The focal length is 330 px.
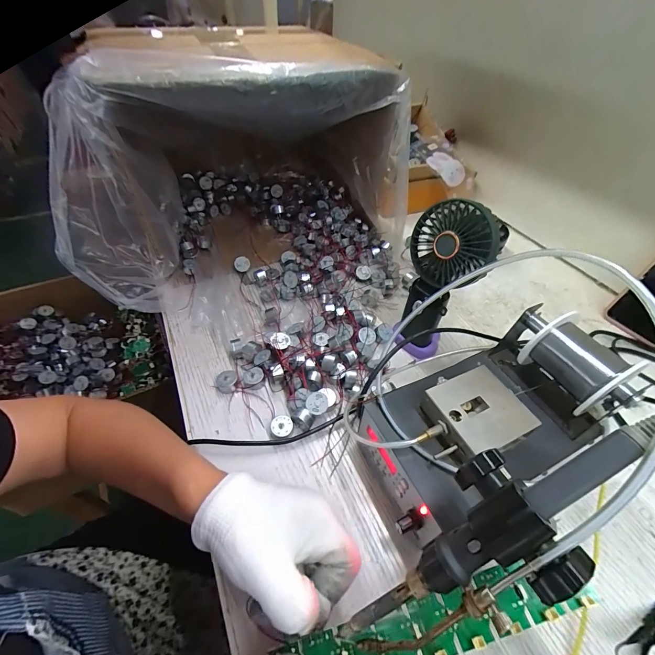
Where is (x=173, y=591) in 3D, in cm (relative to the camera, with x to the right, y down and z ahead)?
(-19.5, 33.3, 41.3)

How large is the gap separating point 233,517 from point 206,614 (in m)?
0.340

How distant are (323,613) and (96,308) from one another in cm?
65.2

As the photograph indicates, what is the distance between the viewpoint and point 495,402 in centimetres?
26.8

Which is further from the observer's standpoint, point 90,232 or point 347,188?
point 347,188

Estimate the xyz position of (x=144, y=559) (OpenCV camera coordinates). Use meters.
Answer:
(-0.232, 0.295, 0.415)

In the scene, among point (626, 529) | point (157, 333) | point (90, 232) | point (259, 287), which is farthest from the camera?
point (157, 333)

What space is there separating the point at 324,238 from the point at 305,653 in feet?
1.594

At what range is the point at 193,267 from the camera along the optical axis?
1.601ft

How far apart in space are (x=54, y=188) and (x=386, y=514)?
18.06 inches

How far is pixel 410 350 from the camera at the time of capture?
413 millimetres

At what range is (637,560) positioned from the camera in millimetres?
276

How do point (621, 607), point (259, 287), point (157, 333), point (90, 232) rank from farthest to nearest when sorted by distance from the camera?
point (157, 333) > point (259, 287) > point (90, 232) > point (621, 607)

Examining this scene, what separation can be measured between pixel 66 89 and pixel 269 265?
0.294m

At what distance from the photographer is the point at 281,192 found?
0.603m

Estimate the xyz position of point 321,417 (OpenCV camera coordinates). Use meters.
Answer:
(-0.007, 0.099, 0.359)

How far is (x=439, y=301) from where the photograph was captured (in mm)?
362

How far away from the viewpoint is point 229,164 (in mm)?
628

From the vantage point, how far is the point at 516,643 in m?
0.239

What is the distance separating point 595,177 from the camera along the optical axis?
0.539m

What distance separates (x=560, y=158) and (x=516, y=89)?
196 millimetres

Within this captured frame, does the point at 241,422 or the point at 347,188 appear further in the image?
the point at 347,188
